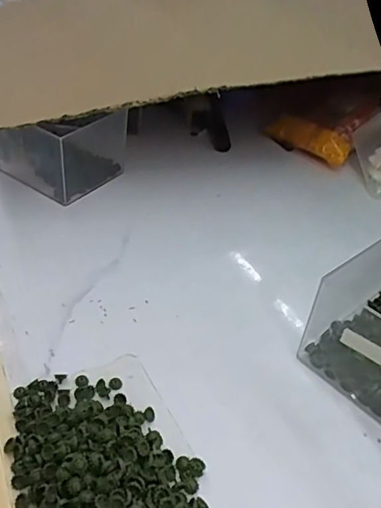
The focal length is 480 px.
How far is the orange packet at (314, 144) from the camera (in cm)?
53.4
